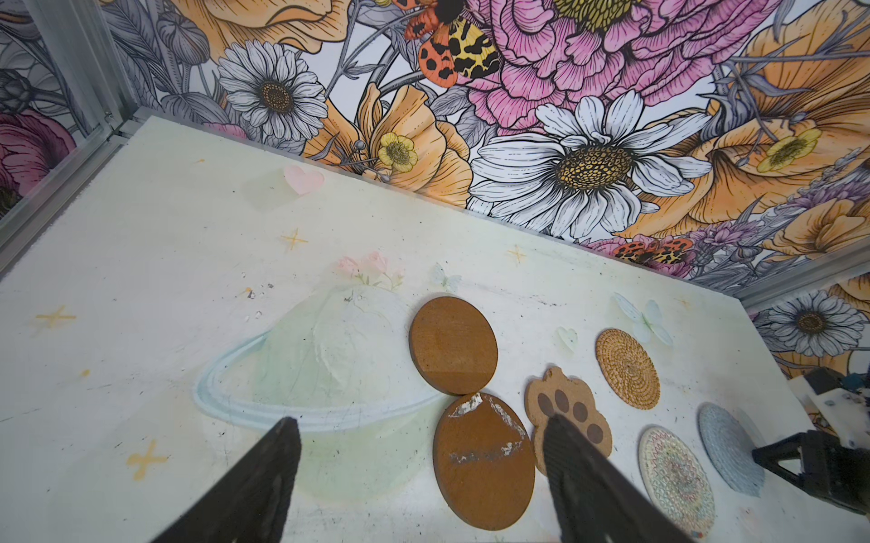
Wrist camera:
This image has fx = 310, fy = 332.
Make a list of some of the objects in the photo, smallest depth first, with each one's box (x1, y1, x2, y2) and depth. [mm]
- round brown wooden coaster: [433, 392, 535, 530], 301 mm
- round brown wooden coaster: [409, 296, 498, 395], 353 mm
- round speckled coaster: [638, 426, 715, 538], 372 mm
- brown paw-shaped coaster: [525, 367, 613, 475], 378 mm
- round speckled coaster: [698, 403, 764, 497], 433 mm
- round woven tan coaster: [596, 329, 660, 410], 439 mm

